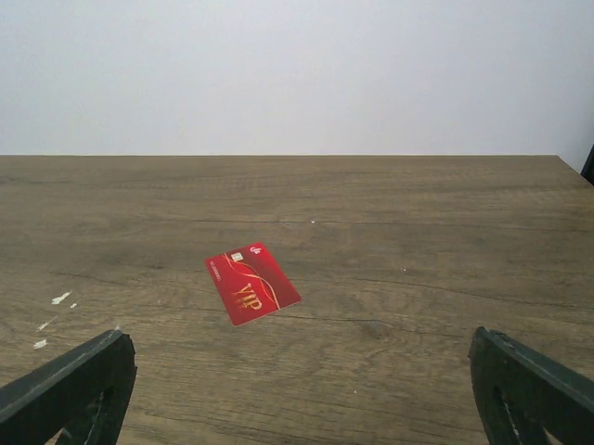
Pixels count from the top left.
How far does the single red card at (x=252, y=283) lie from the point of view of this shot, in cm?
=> 29.1
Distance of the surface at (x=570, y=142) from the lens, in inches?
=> 18.0
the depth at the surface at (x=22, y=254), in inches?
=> 13.3
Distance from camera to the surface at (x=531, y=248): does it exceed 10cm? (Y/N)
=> Y
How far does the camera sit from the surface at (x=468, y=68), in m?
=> 0.424
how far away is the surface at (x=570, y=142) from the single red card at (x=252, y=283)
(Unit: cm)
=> 44.5
